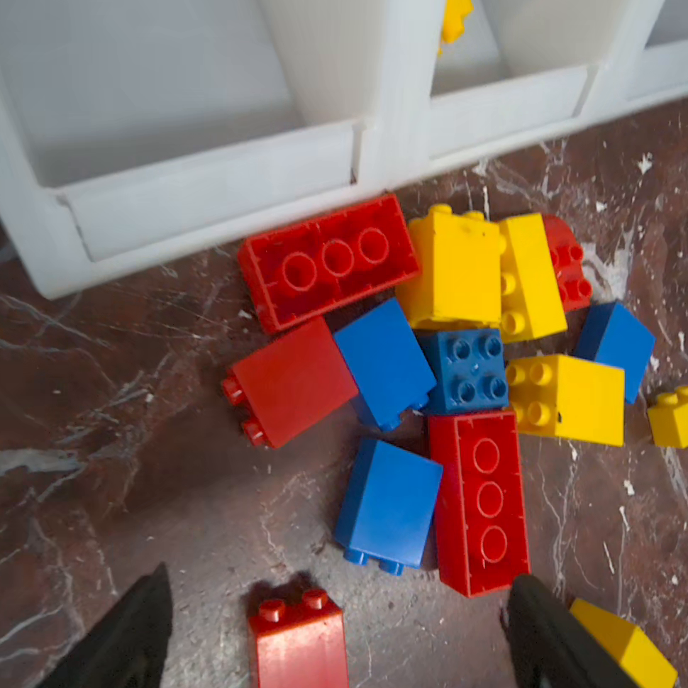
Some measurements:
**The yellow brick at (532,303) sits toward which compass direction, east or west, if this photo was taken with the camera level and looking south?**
west

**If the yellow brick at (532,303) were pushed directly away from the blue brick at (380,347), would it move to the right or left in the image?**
right

